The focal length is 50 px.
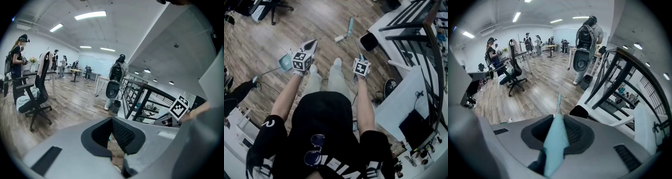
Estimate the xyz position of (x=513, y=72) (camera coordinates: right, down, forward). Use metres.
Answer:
(-1.018, -0.365, 0.909)

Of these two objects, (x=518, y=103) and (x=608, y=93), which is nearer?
(x=608, y=93)

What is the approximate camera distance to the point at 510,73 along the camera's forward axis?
0.870 meters

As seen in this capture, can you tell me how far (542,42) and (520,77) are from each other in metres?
3.525

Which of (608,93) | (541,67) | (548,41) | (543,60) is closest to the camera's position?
(608,93)

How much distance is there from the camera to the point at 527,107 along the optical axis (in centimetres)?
90.4

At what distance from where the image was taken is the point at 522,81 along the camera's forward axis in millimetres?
1414

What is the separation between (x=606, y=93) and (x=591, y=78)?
0.692m

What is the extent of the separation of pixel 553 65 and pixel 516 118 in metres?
2.167

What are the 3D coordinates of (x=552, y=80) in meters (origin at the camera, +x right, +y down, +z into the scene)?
(-0.204, -0.232, 1.467)

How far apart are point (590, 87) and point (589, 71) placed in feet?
3.893

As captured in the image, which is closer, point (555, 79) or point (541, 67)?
point (555, 79)

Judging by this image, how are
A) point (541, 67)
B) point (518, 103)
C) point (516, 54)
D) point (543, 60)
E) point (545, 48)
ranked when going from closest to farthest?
1. point (518, 103)
2. point (516, 54)
3. point (541, 67)
4. point (543, 60)
5. point (545, 48)

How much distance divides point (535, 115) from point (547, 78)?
3.477 ft

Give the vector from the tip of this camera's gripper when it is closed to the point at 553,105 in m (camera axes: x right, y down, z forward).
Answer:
(-0.097, 0.261, 0.862)

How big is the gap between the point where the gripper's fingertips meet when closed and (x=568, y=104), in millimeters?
939

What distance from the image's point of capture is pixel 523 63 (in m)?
2.483

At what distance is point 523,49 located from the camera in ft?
10.754

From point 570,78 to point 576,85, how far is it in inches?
13.10

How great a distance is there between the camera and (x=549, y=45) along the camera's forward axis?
9.282 feet

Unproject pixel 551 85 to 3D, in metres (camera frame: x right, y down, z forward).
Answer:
(-0.195, -0.094, 1.339)

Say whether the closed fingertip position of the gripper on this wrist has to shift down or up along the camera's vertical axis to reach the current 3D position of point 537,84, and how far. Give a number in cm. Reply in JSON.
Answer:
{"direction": "up", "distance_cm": 17.0}

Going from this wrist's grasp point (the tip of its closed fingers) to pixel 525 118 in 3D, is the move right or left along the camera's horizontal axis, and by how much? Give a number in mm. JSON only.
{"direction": "left", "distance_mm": 588}

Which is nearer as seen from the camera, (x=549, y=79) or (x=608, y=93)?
(x=608, y=93)

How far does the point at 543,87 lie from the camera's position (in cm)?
128.3

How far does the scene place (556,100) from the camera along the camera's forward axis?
3.439 feet

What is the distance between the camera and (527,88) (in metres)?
1.244
